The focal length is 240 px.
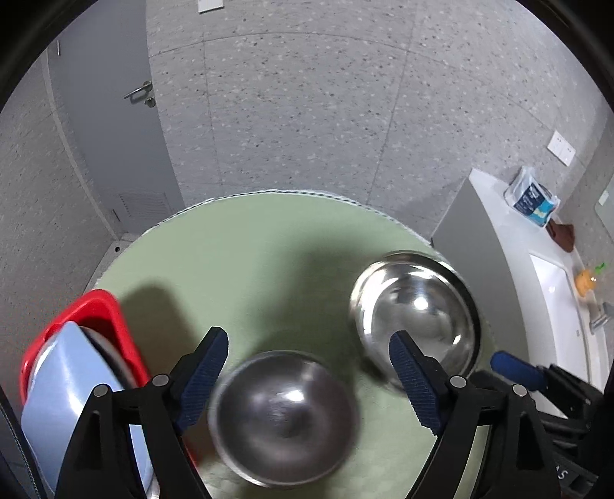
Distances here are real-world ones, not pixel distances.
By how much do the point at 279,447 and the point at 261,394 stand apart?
49 mm

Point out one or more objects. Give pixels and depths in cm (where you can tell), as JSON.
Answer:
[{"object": "red bin", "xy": [98, 307]}, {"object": "big bowl", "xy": [416, 316], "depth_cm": 24.1}, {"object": "green counter", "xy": [245, 268], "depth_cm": 27.6}, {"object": "small bowl", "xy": [284, 418], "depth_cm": 17.0}, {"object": "blue plate", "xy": [65, 388]}]

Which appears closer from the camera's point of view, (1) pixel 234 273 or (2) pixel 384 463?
(2) pixel 384 463

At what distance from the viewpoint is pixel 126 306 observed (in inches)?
8.94

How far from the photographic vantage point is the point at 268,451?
152 mm

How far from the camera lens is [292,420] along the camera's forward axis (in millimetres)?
170

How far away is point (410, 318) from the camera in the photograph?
239mm

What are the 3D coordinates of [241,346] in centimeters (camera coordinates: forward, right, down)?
(22.0, -6.6, 7.7)

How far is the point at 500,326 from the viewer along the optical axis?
480 mm

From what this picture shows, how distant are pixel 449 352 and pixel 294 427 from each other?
0.568 feet

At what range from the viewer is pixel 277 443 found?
0.157 meters

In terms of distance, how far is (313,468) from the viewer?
0.475 feet

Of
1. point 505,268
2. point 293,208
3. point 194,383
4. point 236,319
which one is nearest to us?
point 194,383

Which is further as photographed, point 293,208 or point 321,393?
point 293,208

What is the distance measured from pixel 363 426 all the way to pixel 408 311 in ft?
0.426

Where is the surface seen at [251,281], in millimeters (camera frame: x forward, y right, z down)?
(266, -66, 17)

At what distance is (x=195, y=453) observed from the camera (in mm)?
142

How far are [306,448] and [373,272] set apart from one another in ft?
0.585
